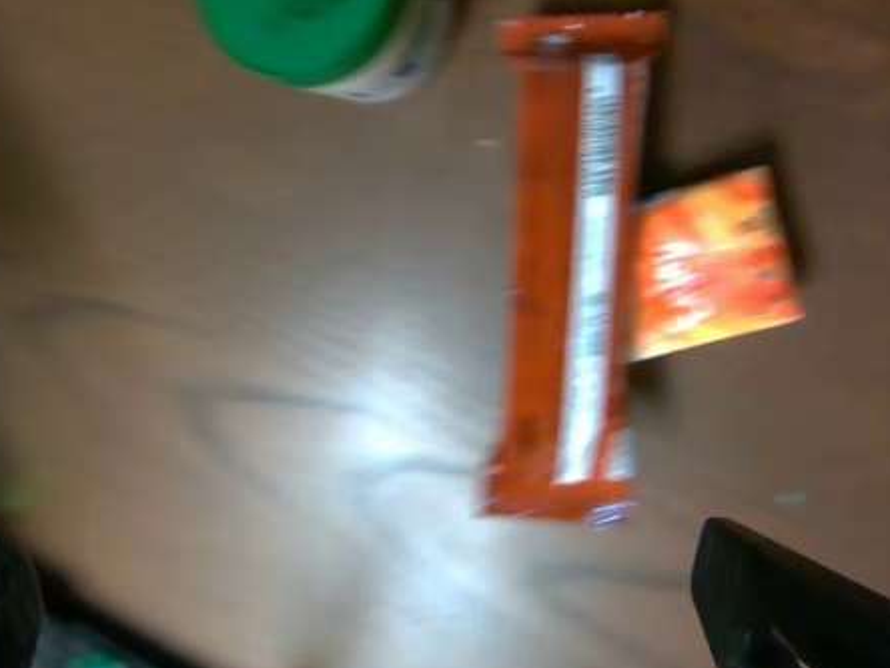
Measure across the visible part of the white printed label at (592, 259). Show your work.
True size ≈ 14.2 cm
Edge pixels: (581, 479), (604, 57)
Size in the image = √((604 - 581)² + (479 - 57)²) = 423 px
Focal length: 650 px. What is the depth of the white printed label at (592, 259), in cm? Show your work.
Depth = focal length · true size / size in the image = 650 · 14.2 / 423 = 21.8 cm
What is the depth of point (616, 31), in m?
0.215
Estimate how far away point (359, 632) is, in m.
0.342
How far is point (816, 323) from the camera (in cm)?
23.3
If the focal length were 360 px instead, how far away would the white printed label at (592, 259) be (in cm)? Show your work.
Depth = focal length · true size / size in the image = 360 · 14.2 / 423 = 12.1 cm
